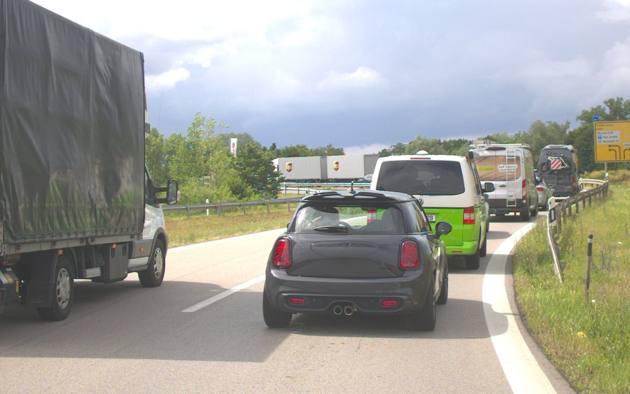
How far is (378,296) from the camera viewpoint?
10862mm

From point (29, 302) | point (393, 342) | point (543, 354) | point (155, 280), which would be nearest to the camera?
point (543, 354)

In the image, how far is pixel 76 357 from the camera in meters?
9.76

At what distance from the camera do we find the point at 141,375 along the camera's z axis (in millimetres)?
8833

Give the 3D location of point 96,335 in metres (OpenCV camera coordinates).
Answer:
(-2.18, 1.37, 11.25)

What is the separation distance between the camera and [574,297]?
13.4 meters

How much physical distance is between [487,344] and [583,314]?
1.67 meters

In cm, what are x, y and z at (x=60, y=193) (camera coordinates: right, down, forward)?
(-256, -3, 1136)

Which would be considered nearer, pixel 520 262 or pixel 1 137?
pixel 1 137

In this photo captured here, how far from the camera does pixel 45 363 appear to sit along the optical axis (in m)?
9.56

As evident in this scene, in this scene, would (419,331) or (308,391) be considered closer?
(308,391)

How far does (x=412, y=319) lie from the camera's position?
436 inches

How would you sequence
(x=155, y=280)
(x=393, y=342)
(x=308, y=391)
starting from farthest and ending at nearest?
(x=155, y=280) → (x=393, y=342) → (x=308, y=391)

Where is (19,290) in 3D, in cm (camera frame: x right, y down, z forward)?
(-300, 95, 1151)

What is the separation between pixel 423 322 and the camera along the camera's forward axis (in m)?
11.1

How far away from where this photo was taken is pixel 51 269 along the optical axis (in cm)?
1169

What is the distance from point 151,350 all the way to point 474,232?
29.7ft

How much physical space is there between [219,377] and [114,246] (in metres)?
4.99

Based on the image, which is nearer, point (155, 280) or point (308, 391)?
point (308, 391)

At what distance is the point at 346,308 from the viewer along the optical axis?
11414mm

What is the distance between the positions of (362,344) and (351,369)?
135cm

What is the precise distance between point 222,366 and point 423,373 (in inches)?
64.9

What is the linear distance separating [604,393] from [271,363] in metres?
2.82
